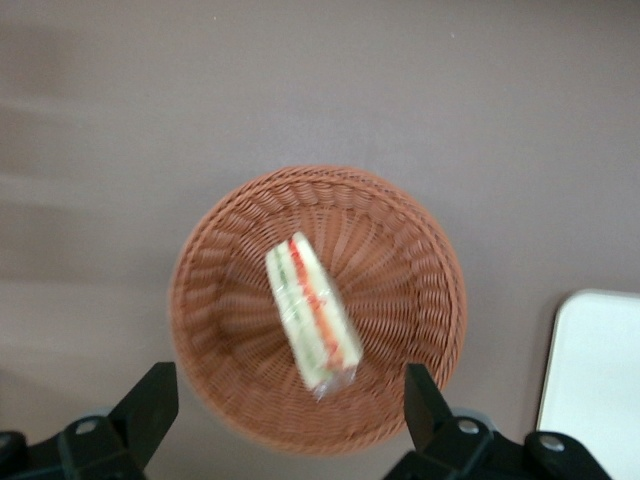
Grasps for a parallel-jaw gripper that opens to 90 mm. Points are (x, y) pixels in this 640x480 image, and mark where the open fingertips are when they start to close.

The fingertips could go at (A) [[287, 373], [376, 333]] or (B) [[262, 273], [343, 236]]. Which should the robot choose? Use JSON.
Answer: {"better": "A", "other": "slips"}

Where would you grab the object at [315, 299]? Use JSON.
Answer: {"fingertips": [[273, 326], [347, 289]]}

